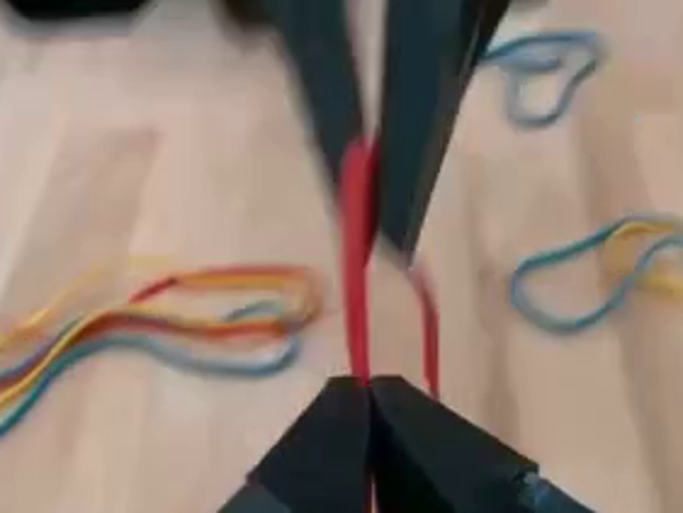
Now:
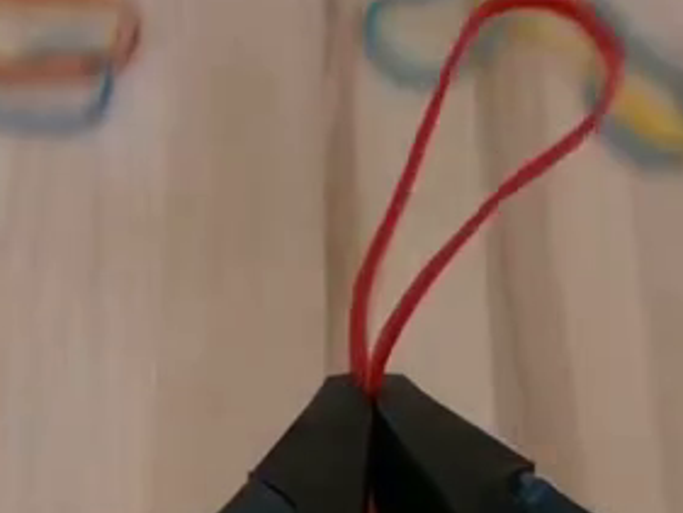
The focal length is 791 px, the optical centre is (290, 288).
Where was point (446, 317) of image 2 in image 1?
out of view
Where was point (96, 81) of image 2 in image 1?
[285, 336]
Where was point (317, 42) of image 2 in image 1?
[470, 303]
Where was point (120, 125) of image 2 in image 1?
[306, 371]
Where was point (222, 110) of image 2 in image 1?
[392, 358]
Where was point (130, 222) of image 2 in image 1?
hidden
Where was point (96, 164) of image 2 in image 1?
[285, 402]
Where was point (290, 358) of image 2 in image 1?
out of view
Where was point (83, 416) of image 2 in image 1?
out of view
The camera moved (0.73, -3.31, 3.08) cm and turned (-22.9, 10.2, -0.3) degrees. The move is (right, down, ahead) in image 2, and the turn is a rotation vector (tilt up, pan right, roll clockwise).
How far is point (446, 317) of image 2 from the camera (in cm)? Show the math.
In image 1: out of view, so can't triangulate
Depth ≈ 22.6 cm
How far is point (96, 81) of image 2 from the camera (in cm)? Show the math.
In image 1: (285, 336)
Lens distortion: small
Without the rotation = (285, 336) rotated by (22.9, -10.2, 0.3) degrees = (137, 6)
Disparity in y = 6 − 81 = -75 px
Pixels from centre = 6 − 288 = -282 px
Depth = (focal length × move down − pixels from centre × move ahead) / disparity = (791 × (-3.31) − (-282) × 3.08) / (-75) = (-2618.21 − (-868.56)) / (-75) = -1749.65 / (-75) = 23.3 cm
